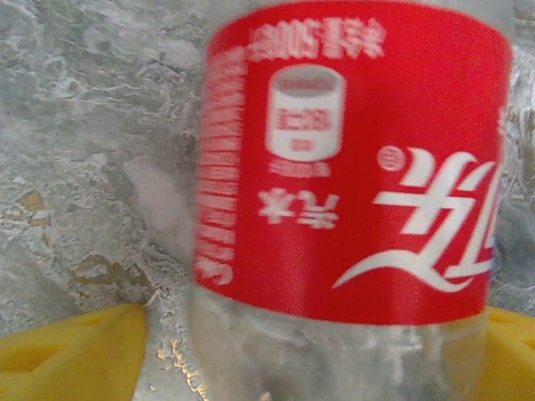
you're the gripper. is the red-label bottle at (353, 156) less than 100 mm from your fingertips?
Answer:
yes
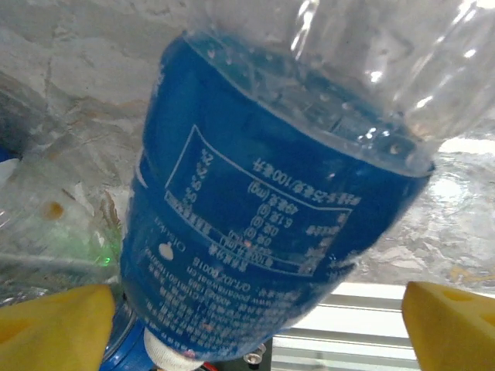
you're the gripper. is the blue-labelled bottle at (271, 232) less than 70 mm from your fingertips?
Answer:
yes
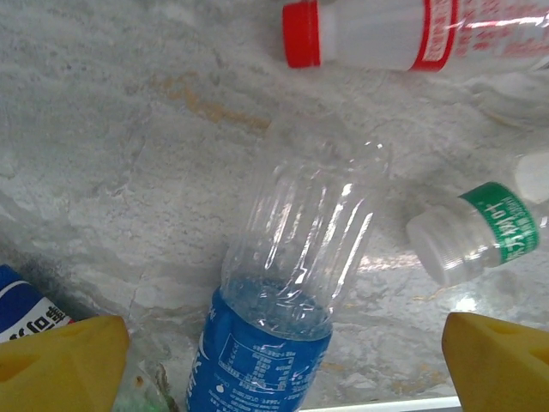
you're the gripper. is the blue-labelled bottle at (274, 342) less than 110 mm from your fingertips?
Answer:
yes
